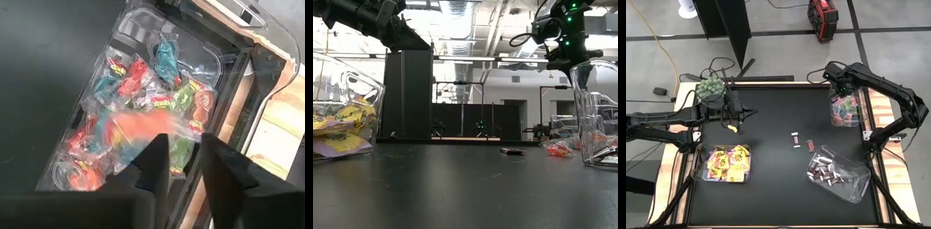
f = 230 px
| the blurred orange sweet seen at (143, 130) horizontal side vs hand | left |
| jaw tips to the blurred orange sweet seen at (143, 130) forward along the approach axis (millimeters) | 126 |
